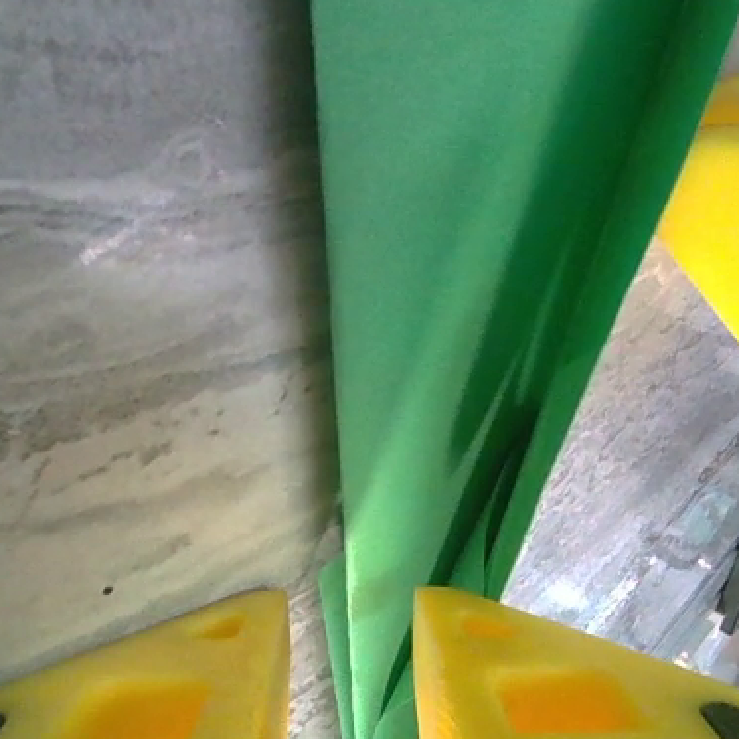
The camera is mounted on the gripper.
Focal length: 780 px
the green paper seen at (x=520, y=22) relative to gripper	right by 1.6 centimeters / up by 6.7 centimeters / forward by 1.0 centimeters
